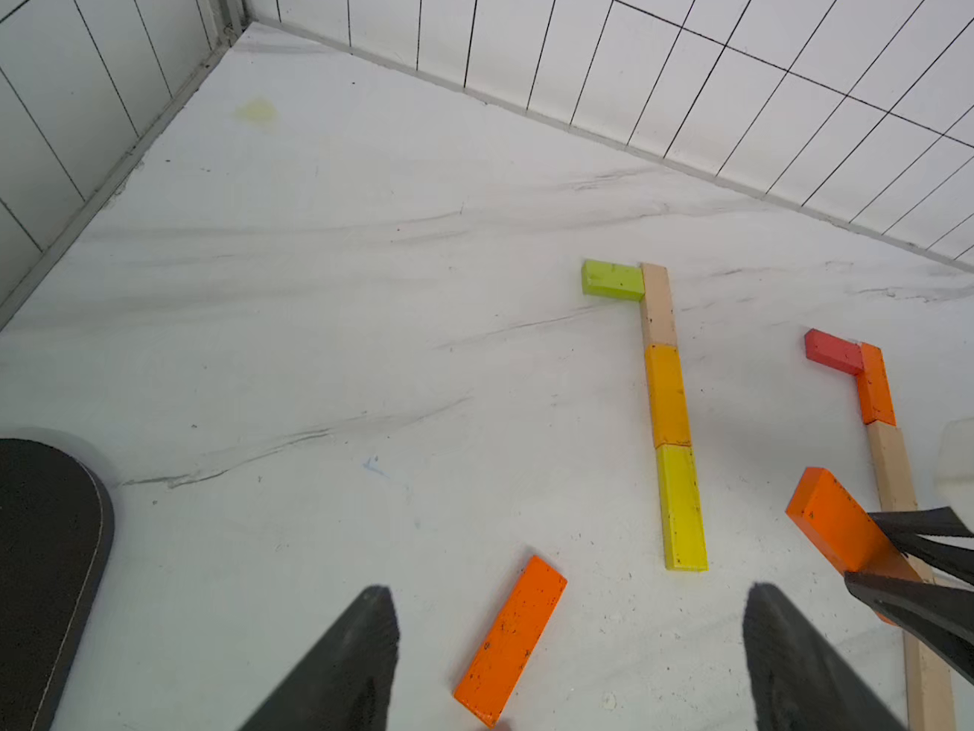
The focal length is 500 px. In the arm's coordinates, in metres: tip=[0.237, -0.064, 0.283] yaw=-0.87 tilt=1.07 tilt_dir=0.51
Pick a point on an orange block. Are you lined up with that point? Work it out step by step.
Orange block: at (485, 688)
Where the gripper would land if it went straight down: (415, 648)
Gap right in the image ≈ 0.042 m
Gap up in the image ≈ -0.020 m
Image right, in the arm's axes = (cos(yaw), sin(yaw)) = (cos(-0.87), sin(-0.87)) = (0.645, -0.764)
Image up, in the arm's axes = (-sin(yaw), cos(yaw)) = (0.764, 0.645)
Move = gap right * image right + gap up * image up = 0.042 * (0.645, -0.764) + (-0.020) * (0.764, 0.645) = (0.012, -0.045) m
Goal = tip + move = (0.237, -0.064) + (0.012, -0.045) = (0.249, -0.109) m
Distance to move = sqrt(0.012^2 + (-0.045)^2) = 0.047 m
Lined up (within 0.02 m)? 0.047 >= 0.02, so no
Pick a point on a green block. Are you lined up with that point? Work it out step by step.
Green block: at (615, 281)
Where the gripper would land if it went straight down: (415, 648)
Gap right in the image ≈ 0.144 m
Gap up in the image ≈ 0.281 m
Image right, in the arm's axes = (cos(yaw), sin(yaw)) = (cos(-0.87), sin(-0.87)) = (0.645, -0.764)
Image up, in the arm's axes = (-sin(yaw), cos(yaw)) = (0.764, 0.645)
Move = gap right * image right + gap up * image up = 0.144 * (0.645, -0.764) + 0.281 * (0.764, 0.645) = (0.308, 0.071) m
Goal = tip + move = (0.237, -0.064) + (0.308, 0.071) = (0.545, 0.007) m
Distance to move = sqrt(0.308^2 + 0.071^2) = 0.316 m
Lined up (within 0.02 m)? 0.316 >= 0.02, so no
